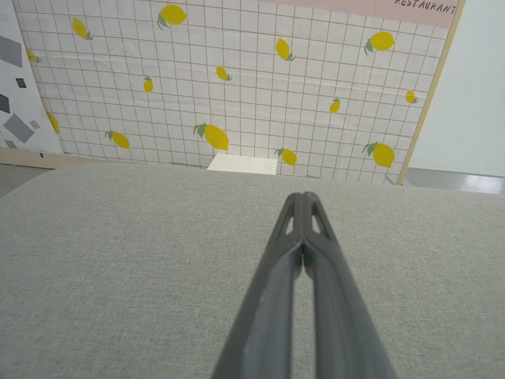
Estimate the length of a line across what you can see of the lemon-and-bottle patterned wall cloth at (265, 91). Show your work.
True size ≈ 127.9 cm
Opposite edges: (39, 91), (428, 91)
Size in the image = 428 - 39 = 389 px
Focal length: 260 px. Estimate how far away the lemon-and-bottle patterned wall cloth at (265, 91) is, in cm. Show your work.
Depth = focal length × true size / size in the image = 260 × 127.9 / 389 = 85.5 cm
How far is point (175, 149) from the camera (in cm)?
95.2
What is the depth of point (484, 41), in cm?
90.1
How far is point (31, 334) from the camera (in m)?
0.185
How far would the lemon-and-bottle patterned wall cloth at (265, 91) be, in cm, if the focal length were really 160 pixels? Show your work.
Depth = focal length × true size / size in the image = 160 × 127.9 / 389 = 52.6 cm
